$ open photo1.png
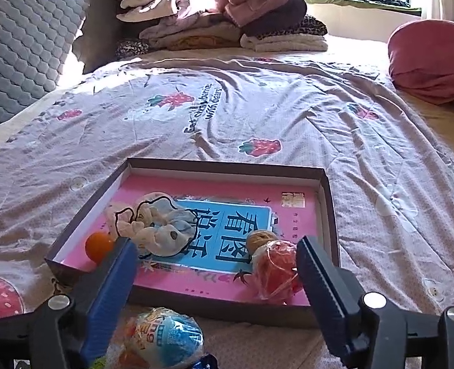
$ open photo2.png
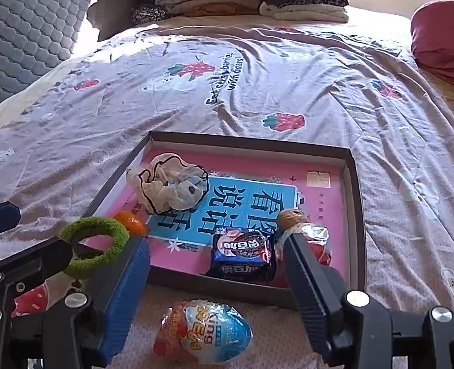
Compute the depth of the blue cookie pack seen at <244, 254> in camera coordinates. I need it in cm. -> 27.6 cm
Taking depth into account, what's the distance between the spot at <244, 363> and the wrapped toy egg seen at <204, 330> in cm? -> 5.8 cm
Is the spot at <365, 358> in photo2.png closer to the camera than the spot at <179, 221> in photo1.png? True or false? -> true
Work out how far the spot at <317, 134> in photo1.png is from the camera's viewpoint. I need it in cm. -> 54.7 cm
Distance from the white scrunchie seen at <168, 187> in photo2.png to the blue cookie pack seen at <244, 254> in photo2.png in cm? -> 11.6 cm
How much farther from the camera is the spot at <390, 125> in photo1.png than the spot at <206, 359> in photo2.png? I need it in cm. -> 35.5 cm
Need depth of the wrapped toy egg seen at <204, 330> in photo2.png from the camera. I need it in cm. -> 20.2 cm
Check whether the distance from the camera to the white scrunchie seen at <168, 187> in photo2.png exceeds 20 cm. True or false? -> true
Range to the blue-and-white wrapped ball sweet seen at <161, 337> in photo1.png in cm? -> 19.1 cm
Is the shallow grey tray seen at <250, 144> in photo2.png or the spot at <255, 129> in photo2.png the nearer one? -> the shallow grey tray seen at <250, 144> in photo2.png
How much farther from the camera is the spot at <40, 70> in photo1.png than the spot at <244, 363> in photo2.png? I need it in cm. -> 64.6 cm
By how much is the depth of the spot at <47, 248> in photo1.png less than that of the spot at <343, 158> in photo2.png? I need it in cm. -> 6.8 cm
